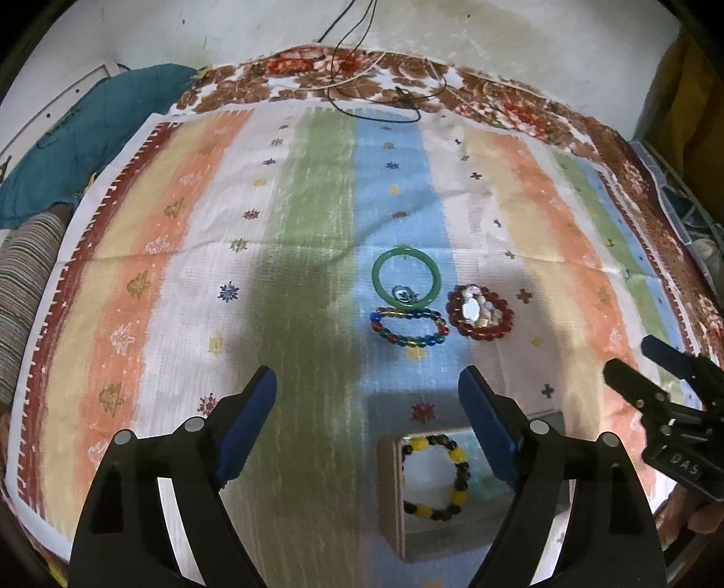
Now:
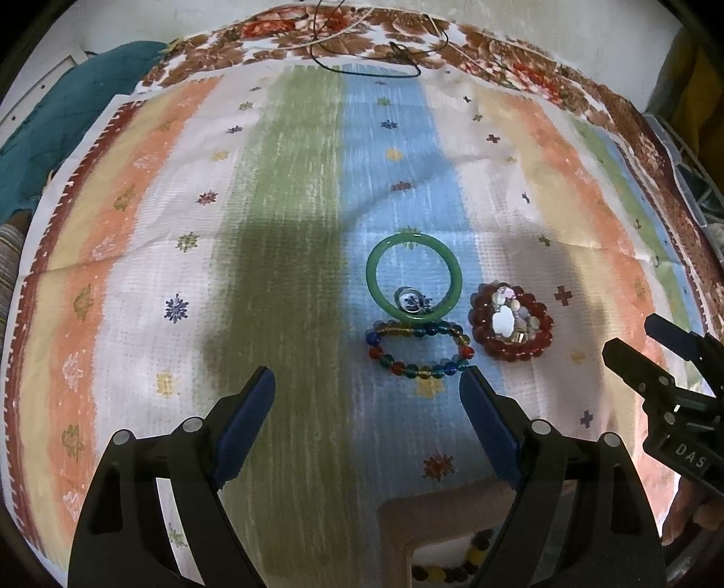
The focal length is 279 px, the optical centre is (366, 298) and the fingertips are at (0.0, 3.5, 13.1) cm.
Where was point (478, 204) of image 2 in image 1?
[457, 228]
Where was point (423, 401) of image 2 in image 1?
[411, 363]
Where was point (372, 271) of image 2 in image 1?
[376, 273]
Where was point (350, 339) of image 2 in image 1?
[359, 318]
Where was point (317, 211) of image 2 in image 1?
[337, 230]
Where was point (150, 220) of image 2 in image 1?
[202, 226]
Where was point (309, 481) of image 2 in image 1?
[327, 416]
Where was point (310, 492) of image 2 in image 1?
[326, 426]
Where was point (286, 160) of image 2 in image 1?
[313, 190]
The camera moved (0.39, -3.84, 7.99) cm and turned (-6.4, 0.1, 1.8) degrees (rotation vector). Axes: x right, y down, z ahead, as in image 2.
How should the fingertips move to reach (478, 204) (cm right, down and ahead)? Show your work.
Same point in image 1: (457, 228)
Lens distortion: too large to triangulate
Depth by eye ~ 24.3 cm
Right of the camera ~ 10.8 cm
Down from the camera ~ -9.1 cm
From the fingertips = (right, down, depth) - fingertips = (10.8, -9.1, 24.3) - (0.0, 3.5, 13.1) = (10.8, -12.6, 11.2) cm
Between the fingers? no
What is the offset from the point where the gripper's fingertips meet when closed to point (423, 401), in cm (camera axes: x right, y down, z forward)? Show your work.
Same point in image 1: (411, 363)
Lens distortion: small
Corrected for the turn = (411, 363) rotated by (6.4, -0.1, -1.8) degrees = (411, 329)
Parallax in y = 329 - 401 = -72 px
Pixels from centre = 329 - 298 = 31 px
Depth = (focal length * move down - pixels from centre * move ahead) / parallax = (279 * (-3.84) - 31 * 7.99) / (-72) = (-1071.36 - 247.69) / (-72) = -1319.05 / (-72) = 18.3 cm
Right of the camera ~ 3.9 cm
Down from the camera ~ 7.3 cm
From the fingertips = (right, down, depth) - fingertips = (3.9, 7.3, 18.3) - (0.0, 3.5, 13.1) = (3.9, 3.8, 5.2) cm
Between the fingers? no
